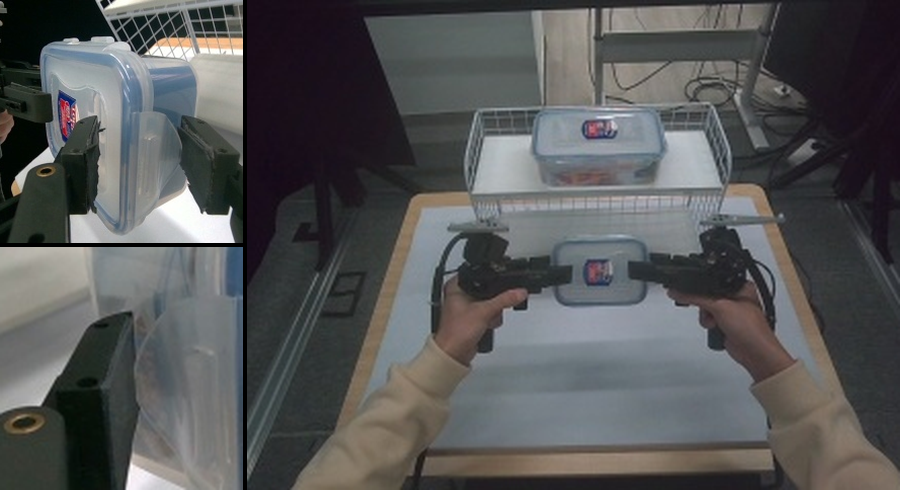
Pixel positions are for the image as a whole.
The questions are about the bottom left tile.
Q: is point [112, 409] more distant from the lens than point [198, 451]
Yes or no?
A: No
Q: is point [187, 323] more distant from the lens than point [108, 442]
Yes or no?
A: Yes
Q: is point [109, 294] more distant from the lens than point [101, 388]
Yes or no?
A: Yes
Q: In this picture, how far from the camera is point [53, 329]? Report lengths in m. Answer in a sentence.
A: Point [53, 329] sits about 0.361 meters away.
